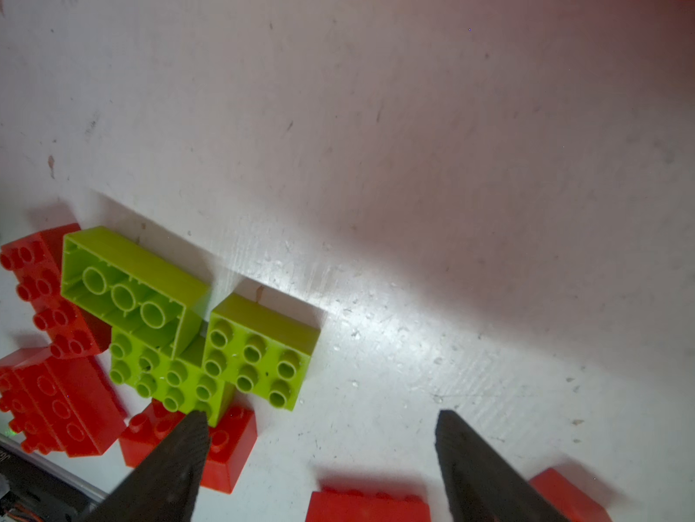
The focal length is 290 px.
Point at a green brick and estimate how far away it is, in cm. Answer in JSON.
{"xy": [121, 283], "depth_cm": 13.3}
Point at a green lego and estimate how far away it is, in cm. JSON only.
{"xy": [260, 345], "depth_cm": 12.6}
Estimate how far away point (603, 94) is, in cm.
9.0
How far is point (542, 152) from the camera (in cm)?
9.8
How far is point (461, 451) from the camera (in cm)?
7.8
